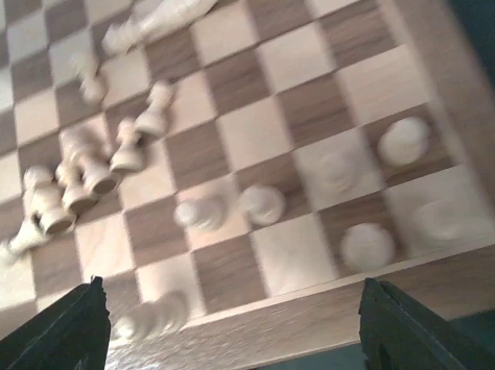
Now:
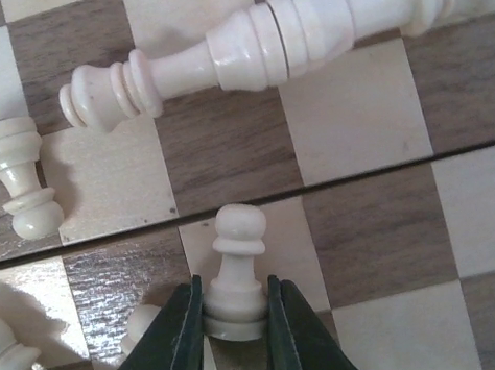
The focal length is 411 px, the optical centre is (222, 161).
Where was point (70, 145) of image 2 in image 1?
[109, 65]
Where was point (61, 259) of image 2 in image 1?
[104, 113]
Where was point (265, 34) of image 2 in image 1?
[175, 0]
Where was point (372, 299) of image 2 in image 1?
[234, 109]
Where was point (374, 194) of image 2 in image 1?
[233, 63]
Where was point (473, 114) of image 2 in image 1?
[273, 23]
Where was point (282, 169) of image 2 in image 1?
[194, 59]
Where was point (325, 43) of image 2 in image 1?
[197, 0]
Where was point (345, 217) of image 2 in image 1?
[221, 75]
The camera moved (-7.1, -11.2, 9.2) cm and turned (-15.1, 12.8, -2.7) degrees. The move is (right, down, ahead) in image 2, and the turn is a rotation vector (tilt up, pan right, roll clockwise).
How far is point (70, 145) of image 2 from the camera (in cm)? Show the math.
Match in image 1: (109, 65)
Lens distortion: small
With the camera's turn undone = (109, 65) rotated by (15.1, -12.8, 2.7) degrees = (-10, -86)
Shift in y = -86 − 145 = -231 px
Pixels from centre = -86 − 161 = -247 px
Depth = (focal length × move down − pixels from centre × move ahead) ÷ shift = (411 × (-11.2) − (-247) × 9.2) ÷ (-231) = (-4603.2 − (-2272.4)) ÷ (-231) = -2330.8 ÷ (-231) = 10.1 cm
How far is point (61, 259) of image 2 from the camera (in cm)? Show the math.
Match in image 1: (104, 113)
Lens distortion: small
With the camera's turn undone = (104, 113) rotated by (15.1, -12.8, 2.7) degrees = (-13, -24)
Shift in y = -24 − 259 = -283 px
Pixels from centre = -24 − 161 = -185 px
Depth = (focal length × move down − pixels from centre × move ahead) ÷ shift = (411 × (-11.2) − (-185) × 9.2) ÷ (-283) = (-4603.2 − (-1702)) ÷ (-283) = -2901.2 ÷ (-283) = 10.3 cm
